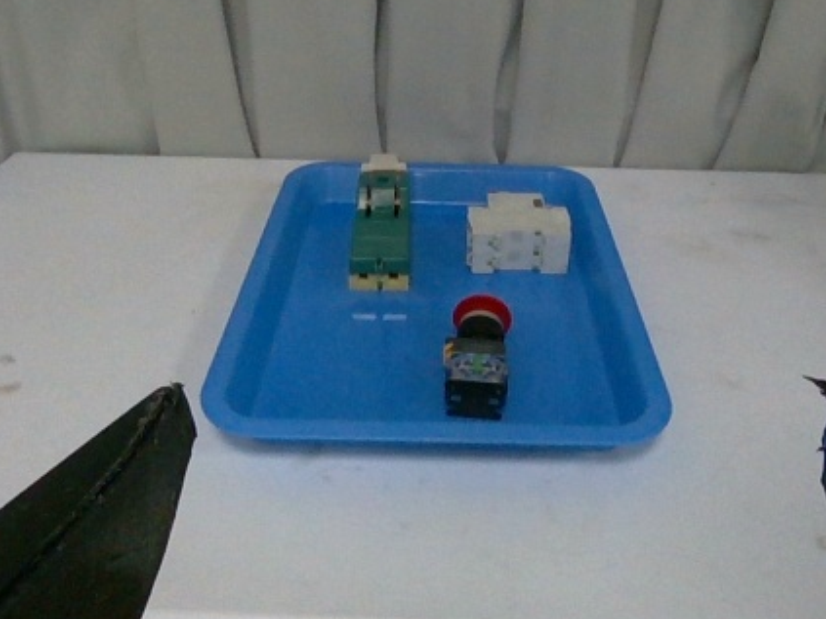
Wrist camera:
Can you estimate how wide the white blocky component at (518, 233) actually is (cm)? roughly 7.6 cm
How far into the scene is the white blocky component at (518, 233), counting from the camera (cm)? roughly 57.8 cm
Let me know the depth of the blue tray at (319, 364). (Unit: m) roughly 0.502 m
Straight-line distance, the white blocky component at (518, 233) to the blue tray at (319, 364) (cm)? roughly 17.8 cm
